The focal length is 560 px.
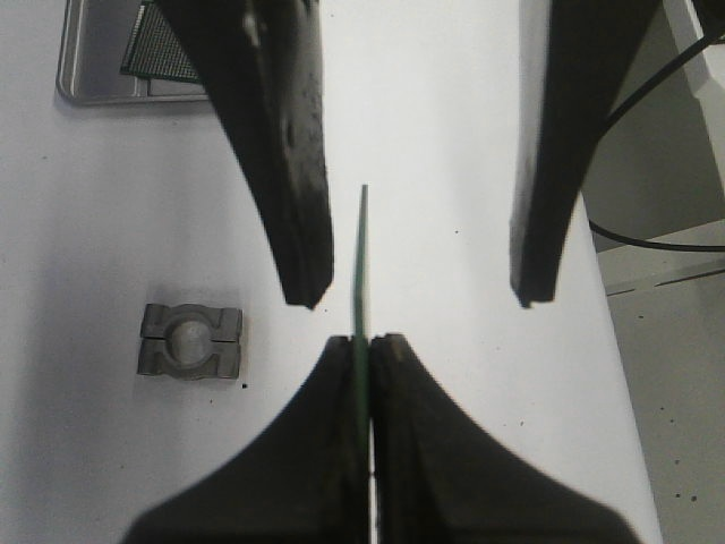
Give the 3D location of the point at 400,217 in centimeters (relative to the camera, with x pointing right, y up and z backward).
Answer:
(2.4, 2.0, -35.4)

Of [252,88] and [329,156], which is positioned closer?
[252,88]

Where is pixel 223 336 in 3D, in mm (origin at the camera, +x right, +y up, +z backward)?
(-79, -49, -316)

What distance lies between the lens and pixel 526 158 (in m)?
0.091

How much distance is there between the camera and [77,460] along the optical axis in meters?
0.300

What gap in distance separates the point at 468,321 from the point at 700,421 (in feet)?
1.607

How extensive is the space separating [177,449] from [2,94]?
0.261 m

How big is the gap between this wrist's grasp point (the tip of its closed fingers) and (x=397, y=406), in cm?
3.5

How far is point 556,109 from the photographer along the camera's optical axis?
0.257 feet

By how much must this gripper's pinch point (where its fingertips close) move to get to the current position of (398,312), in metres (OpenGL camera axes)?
(0.021, -0.005, -0.217)

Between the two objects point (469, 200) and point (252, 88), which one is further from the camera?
point (469, 200)

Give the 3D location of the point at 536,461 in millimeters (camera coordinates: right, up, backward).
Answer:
(95, -116, -307)

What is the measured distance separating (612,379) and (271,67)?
0.310 m

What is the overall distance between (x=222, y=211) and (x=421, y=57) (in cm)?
17.7

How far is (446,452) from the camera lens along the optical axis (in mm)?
69

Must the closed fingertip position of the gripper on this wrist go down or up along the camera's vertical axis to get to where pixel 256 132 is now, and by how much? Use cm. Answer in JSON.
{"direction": "up", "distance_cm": 5.0}

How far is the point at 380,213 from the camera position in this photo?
0.355 metres

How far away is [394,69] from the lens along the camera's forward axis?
1.284 ft

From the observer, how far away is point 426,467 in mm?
65

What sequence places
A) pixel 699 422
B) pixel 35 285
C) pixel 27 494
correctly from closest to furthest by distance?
pixel 27 494
pixel 35 285
pixel 699 422

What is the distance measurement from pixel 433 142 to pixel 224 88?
30.8cm

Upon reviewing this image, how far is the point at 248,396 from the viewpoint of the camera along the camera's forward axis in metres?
0.314

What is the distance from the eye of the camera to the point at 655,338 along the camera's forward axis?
2.346 feet

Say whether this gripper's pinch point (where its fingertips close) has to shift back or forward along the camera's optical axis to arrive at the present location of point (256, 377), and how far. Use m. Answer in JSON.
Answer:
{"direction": "forward", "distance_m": 0.201}

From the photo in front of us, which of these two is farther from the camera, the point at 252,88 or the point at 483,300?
the point at 483,300

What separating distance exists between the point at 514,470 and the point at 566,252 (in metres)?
0.307

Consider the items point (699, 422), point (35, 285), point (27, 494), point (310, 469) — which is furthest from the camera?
point (699, 422)
